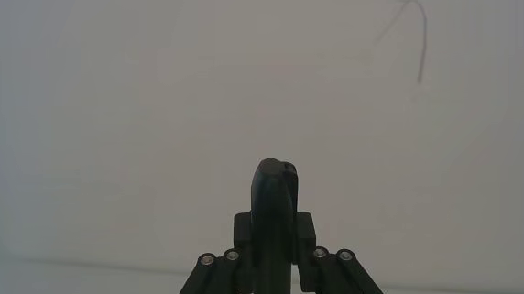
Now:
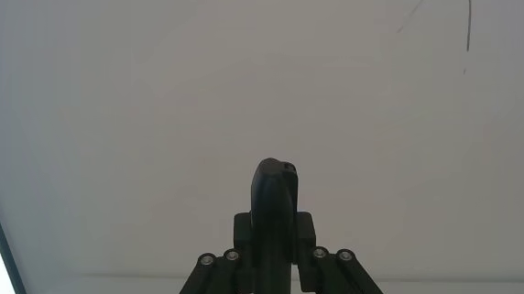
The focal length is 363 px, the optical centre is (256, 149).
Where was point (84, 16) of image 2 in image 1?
out of view
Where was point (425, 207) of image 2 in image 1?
[369, 217]
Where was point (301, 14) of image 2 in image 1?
[276, 27]
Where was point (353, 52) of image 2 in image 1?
[319, 69]
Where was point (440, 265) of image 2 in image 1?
[376, 271]
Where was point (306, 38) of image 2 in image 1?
[278, 51]
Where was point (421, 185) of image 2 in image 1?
[368, 197]
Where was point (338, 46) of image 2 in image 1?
[307, 61]
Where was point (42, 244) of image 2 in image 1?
out of view
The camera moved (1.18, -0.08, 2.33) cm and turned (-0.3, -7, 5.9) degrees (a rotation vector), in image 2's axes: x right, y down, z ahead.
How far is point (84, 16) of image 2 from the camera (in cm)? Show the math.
Same point in image 1: out of view, so can't triangulate
Depth ≈ 54.8 cm
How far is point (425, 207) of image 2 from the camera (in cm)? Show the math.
Same point in image 1: (369, 217)
Lens distortion: small
Without the rotation = (369, 217) rotated by (0.3, 7, -5.9) degrees = (426, 203)
Shift in y = 203 − 207 = -4 px, too small to triangulate
Depth ≈ 46.3 cm
